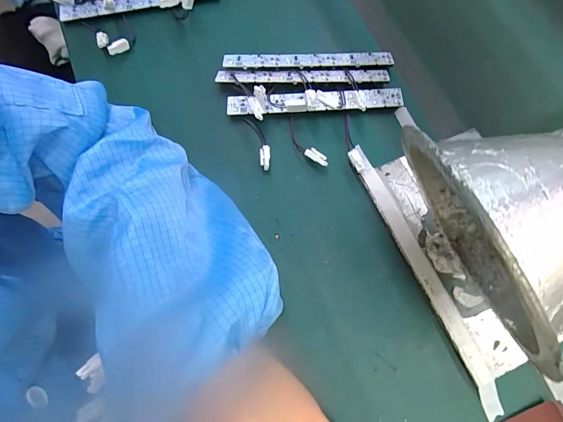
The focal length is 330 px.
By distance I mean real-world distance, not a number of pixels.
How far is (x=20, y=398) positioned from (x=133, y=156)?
0.21m

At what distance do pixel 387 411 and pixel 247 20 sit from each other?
0.66m

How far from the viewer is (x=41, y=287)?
306 millimetres

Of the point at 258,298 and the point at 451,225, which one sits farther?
the point at 451,225

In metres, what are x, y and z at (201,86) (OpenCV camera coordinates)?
(-0.090, -0.143, 0.387)

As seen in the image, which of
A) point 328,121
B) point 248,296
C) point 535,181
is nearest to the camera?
point 535,181

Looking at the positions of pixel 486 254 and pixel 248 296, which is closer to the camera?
pixel 248 296

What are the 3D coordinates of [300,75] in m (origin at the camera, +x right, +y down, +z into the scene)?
(0.022, -0.152, 0.366)

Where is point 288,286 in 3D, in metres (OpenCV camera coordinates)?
(0.007, 0.072, 0.310)

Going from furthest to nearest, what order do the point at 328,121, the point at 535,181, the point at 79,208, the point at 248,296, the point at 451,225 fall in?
the point at 328,121 → the point at 451,225 → the point at 79,208 → the point at 248,296 → the point at 535,181

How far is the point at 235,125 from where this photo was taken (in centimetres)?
37.2

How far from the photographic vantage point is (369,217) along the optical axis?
32.3 centimetres

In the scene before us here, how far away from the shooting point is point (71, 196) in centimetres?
24.0

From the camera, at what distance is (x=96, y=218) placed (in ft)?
0.79

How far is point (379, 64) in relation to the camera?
0.36 metres

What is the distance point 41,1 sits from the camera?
3.240ft

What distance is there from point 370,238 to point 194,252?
166mm

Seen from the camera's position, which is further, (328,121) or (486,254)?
(328,121)

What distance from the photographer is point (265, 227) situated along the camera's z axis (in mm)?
335

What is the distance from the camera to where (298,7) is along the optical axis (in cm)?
58.6

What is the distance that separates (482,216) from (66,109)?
0.28 m

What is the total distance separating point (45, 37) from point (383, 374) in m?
1.02

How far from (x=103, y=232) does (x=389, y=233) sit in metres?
0.24
